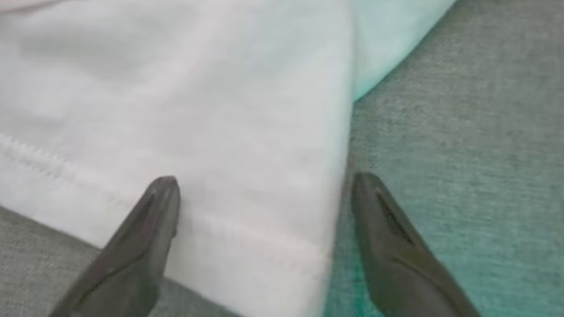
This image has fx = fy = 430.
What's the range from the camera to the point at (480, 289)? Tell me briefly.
The camera sees the point at (480, 289) at a depth of 101 mm.
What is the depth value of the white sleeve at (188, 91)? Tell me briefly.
Along the camera's viewing axis, the white sleeve at (188, 91) is 109 mm out.
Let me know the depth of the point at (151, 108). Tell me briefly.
The point at (151, 108) appears at a camera distance of 110 mm.
